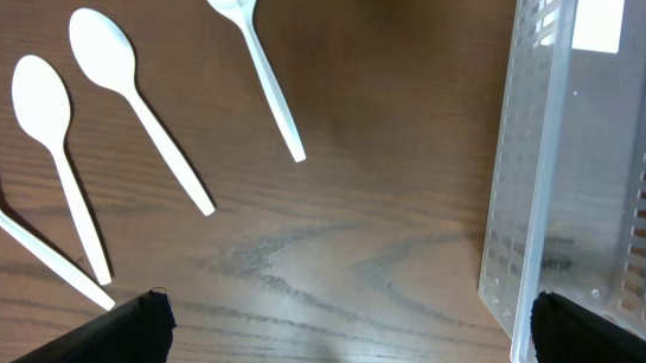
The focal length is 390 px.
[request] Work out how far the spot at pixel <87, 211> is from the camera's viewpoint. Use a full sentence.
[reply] From the lens, the spot at pixel <87, 211> is about 28.5 cm away.
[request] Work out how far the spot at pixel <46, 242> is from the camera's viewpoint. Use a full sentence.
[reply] From the lens, the spot at pixel <46, 242> is about 28.8 cm away.
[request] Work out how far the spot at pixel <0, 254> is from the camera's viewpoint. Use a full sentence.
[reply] From the lens, the spot at pixel <0, 254> is about 28.9 cm away.
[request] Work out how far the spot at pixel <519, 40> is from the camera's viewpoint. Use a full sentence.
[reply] From the lens, the spot at pixel <519, 40> is about 25.4 cm away.
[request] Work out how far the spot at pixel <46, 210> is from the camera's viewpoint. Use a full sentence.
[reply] From the lens, the spot at pixel <46, 210> is about 28.6 cm away.
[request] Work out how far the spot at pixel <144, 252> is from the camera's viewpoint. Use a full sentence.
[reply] From the lens, the spot at pixel <144, 252> is about 28.6 cm away.
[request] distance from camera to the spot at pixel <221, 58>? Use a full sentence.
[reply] The spot at pixel <221, 58> is at a depth of 27.6 cm.
